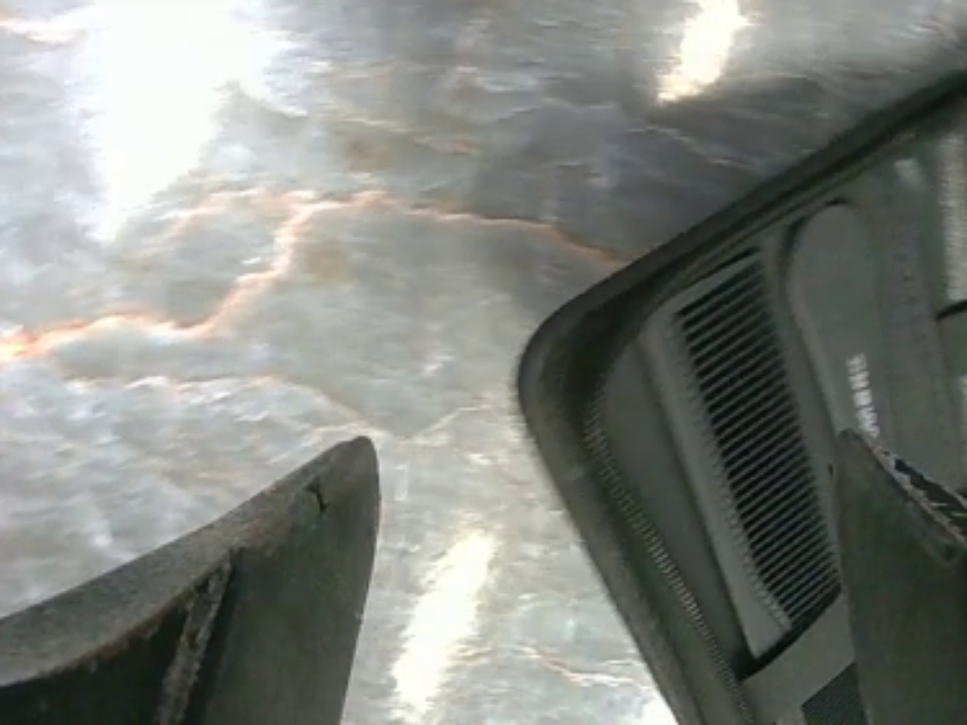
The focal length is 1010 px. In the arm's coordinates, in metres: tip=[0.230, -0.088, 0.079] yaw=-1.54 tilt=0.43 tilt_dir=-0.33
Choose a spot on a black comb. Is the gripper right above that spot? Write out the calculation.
Black comb: pixel (754, 416)
Going straight down, the gripper lands at: (577, 366)
Gap right in the image ≈ 0.036 m
Gap up in the image ≈ -0.021 m
Image right, in the arm's axes = (cos(yaw), sin(yaw)) = (cos(-1.54), sin(-1.54)) = (0.031, -1.000)
Image up, in the arm's axes = (-sin(yaw), cos(yaw)) = (1.000, 0.031)
Move = gap right · image right + gap up · image up = 0.036 · (0.031, -1.000) + (-0.021) · (1.000, 0.031) = (-0.020, -0.037) m
New position = tip + move = (0.230, -0.088) + (-0.020, -0.037) = (0.210, -0.125) m
Length of the move = √((-0.020)² + (-0.037)²) = 0.042 m
Lined up (within 0.02 m)? 0.042 ≥ 0.02, so no
